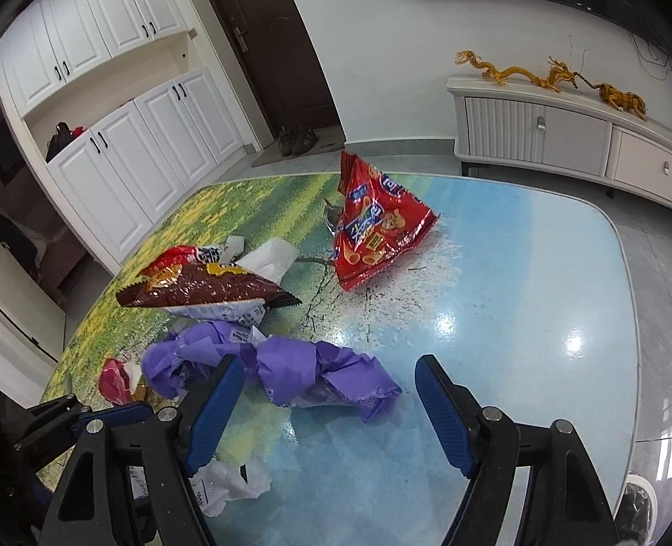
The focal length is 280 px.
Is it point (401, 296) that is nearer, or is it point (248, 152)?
point (401, 296)

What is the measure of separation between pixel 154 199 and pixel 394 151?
153.2cm

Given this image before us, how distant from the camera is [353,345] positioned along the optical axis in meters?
0.149

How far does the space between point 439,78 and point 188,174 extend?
1.723 metres

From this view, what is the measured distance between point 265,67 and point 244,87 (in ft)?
0.815

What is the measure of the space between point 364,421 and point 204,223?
30.8 centimetres

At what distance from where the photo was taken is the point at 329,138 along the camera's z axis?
5.868 ft

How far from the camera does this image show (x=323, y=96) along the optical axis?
5.818 ft

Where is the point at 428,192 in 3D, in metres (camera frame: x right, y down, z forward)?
(0.079, -0.070, 0.222)

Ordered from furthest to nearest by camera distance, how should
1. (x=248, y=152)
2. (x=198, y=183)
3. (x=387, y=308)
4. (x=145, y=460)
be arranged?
(x=248, y=152), (x=198, y=183), (x=387, y=308), (x=145, y=460)

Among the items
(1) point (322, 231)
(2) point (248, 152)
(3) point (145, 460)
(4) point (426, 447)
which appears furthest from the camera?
(2) point (248, 152)

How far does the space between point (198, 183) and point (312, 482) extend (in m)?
2.133

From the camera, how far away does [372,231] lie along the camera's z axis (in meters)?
0.177

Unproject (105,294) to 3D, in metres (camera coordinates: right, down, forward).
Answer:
(-0.356, 0.027, 0.315)

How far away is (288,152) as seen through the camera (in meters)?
1.743

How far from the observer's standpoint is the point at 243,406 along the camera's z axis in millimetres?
140

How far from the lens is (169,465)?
0.047 meters

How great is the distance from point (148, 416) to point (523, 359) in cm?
21.5

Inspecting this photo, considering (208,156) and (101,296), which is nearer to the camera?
(101,296)

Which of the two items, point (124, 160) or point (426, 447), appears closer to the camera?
point (426, 447)

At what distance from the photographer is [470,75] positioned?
0.817 m

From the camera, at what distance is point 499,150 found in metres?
0.795

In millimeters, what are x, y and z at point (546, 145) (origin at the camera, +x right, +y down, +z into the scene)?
(739, -457, 677)
